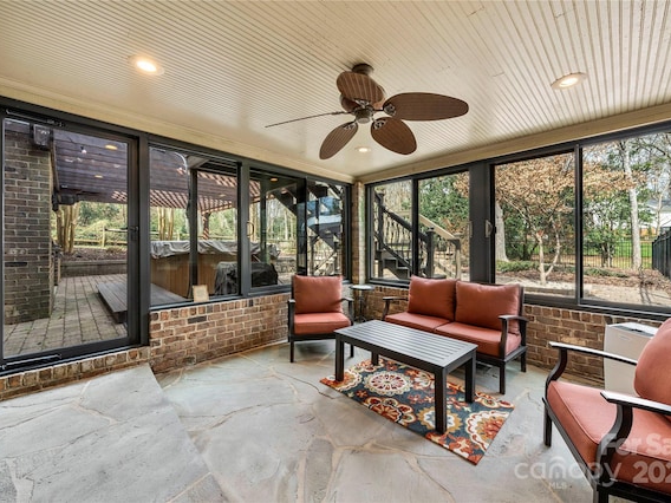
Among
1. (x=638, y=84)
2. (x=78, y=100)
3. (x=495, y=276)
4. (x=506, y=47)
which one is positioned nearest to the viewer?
(x=506, y=47)

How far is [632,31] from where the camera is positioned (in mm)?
1590

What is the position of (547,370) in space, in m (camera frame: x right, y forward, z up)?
(2.32, 3.01, -1.29)

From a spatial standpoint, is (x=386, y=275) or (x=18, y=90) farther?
(x=386, y=275)

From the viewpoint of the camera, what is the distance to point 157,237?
3128 mm

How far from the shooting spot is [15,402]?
2292 millimetres

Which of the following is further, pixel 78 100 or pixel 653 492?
pixel 78 100

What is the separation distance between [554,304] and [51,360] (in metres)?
4.95

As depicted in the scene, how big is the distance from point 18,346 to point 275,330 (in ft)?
7.82

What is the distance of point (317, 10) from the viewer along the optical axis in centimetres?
152

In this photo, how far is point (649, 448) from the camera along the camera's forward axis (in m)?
1.16

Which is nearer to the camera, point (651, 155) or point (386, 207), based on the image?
point (651, 155)

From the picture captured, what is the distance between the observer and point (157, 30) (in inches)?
66.7

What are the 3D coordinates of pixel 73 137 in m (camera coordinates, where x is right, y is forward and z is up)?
(-2.41, 2.71, 1.05)

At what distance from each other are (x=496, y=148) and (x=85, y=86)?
13.7 ft

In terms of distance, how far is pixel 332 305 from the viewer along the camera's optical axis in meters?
3.83

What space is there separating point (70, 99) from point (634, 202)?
212 inches

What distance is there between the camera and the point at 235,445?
6.25ft

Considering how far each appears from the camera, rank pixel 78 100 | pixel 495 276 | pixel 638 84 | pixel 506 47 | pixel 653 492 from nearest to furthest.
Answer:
1. pixel 653 492
2. pixel 506 47
3. pixel 638 84
4. pixel 78 100
5. pixel 495 276

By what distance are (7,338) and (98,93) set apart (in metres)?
2.16

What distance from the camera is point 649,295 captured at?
8.79ft

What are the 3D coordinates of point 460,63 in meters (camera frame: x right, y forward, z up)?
(0.86, 1.93, 1.30)

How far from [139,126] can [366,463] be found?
3546 mm
